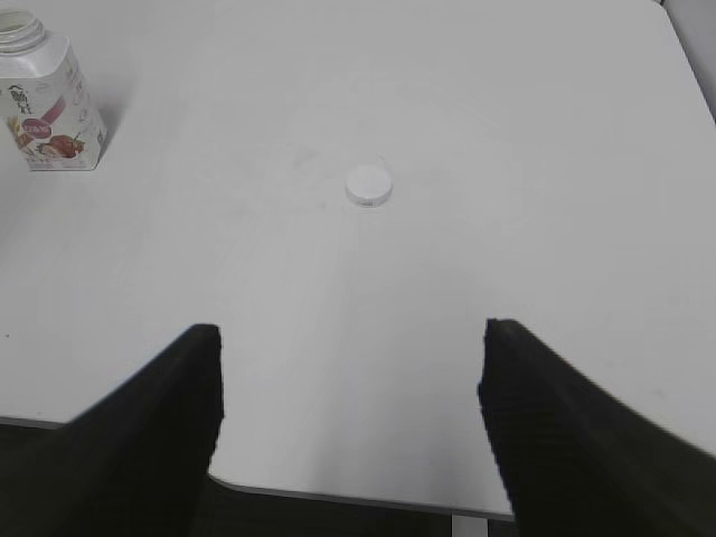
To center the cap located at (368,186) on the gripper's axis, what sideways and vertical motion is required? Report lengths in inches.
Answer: You'd move 0.7 in right and 2.7 in down.
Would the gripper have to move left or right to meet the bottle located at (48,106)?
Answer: Left, no doubt.
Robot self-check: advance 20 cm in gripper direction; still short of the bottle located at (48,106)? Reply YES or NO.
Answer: YES.
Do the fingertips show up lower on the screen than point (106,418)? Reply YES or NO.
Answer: NO.
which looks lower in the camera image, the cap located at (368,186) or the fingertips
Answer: The fingertips are lower in the camera image.
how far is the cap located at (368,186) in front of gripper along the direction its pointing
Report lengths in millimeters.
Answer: 337 mm along the approach axis.
